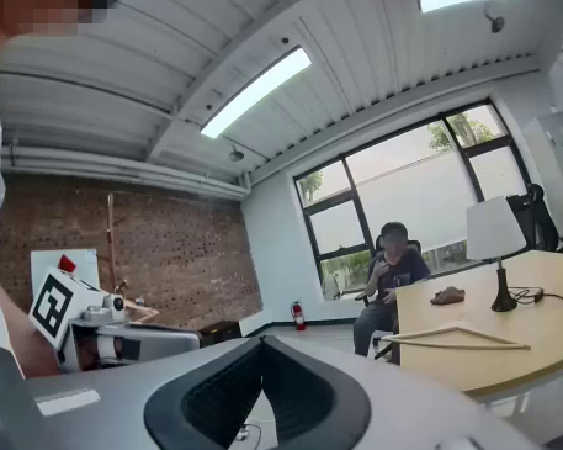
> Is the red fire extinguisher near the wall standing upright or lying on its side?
The fire extinguisher is standing upright.
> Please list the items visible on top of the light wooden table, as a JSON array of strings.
["lamp with a white shade", "clothes hanger", "brown soft-looking object", "black cable"]
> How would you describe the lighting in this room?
Bright, from daylight and ceiling lights.
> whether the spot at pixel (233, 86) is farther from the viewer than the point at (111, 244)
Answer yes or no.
yes
